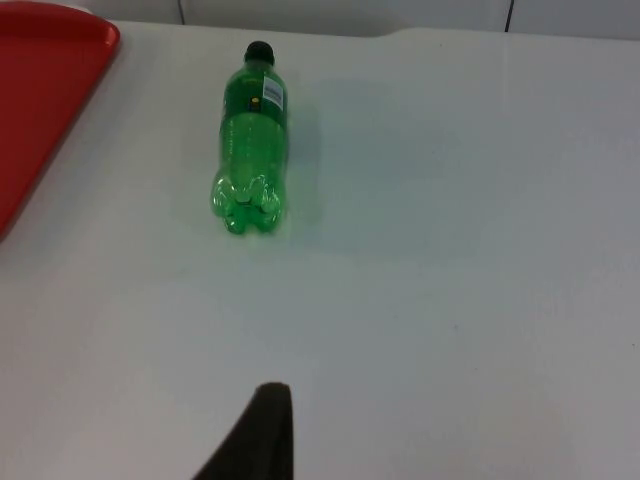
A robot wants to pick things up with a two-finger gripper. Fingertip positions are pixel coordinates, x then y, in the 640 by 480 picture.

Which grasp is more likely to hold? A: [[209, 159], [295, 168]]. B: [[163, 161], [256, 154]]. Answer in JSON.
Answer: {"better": "A", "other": "finger_hits_object"}

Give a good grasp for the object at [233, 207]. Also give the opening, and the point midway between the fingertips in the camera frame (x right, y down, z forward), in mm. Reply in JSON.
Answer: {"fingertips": [[210, 145], [298, 144]], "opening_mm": 80, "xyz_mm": [-59, -102, 554]}

